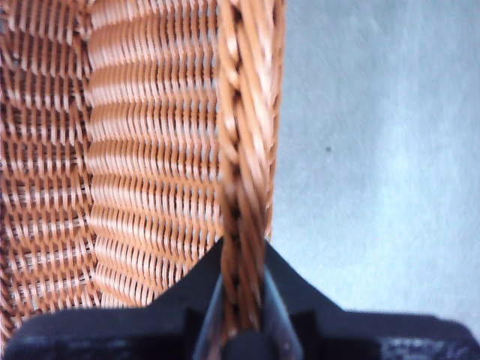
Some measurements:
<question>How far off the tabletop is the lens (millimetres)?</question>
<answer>339</answer>
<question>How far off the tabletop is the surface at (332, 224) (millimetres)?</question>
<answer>0</answer>
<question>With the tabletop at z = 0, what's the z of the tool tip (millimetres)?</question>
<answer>208</answer>
